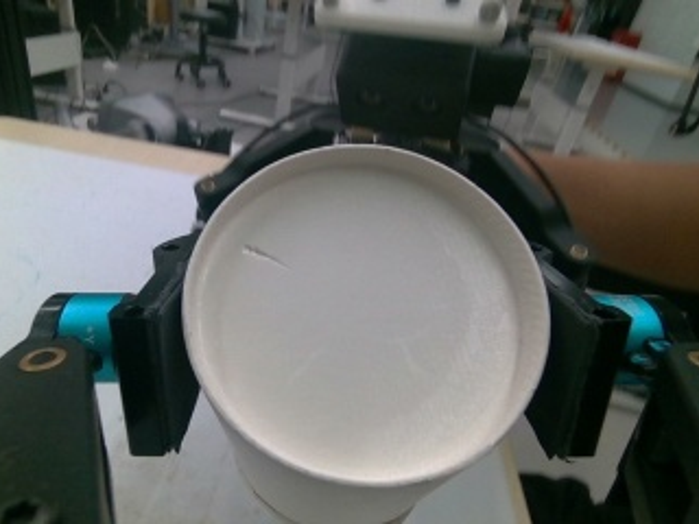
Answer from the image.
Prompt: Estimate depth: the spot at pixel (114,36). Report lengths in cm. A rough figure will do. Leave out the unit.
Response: 339

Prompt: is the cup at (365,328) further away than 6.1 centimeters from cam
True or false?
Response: true

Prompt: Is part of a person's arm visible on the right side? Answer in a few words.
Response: Yes, a bare arm.

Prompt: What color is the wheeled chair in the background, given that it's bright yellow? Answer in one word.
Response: Black

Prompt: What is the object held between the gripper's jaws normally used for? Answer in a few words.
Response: Holding drinks.

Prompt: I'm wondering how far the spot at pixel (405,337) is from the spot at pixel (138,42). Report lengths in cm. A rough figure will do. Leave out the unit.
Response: 429

